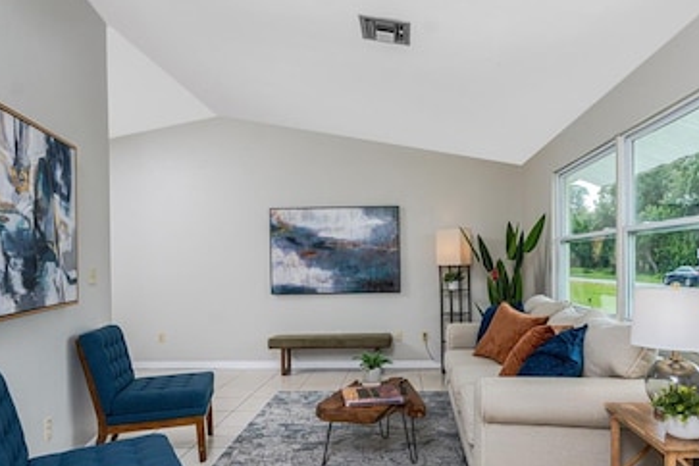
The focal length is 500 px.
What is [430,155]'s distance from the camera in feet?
18.9

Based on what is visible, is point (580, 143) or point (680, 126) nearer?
point (680, 126)

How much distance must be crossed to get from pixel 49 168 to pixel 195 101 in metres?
2.60

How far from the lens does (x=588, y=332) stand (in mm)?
2616

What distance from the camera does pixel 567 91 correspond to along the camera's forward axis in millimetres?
3277

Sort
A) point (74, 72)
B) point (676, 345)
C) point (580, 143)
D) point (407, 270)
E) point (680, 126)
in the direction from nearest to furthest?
point (676, 345), point (680, 126), point (74, 72), point (580, 143), point (407, 270)

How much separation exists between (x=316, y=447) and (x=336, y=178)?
330cm

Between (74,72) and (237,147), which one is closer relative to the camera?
(74,72)

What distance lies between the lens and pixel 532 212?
5086mm

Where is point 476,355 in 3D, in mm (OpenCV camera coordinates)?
(1010, 965, 3751)

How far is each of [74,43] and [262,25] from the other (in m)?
1.10

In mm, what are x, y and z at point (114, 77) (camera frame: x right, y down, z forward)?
(-1988, -1314, 4566)

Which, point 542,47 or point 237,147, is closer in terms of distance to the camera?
point 542,47

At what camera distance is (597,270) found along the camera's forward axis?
365 cm

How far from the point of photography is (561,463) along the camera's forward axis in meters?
2.12

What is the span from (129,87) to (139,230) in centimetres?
186

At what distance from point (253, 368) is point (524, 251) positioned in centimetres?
334

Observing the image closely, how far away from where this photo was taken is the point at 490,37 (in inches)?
107

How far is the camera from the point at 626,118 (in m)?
2.94

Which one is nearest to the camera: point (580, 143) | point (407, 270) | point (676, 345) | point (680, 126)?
point (676, 345)

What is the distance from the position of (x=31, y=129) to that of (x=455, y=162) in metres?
4.21

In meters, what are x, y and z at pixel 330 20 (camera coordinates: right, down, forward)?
(-0.09, -1.20, 2.92)

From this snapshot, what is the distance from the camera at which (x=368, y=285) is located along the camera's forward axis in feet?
18.8
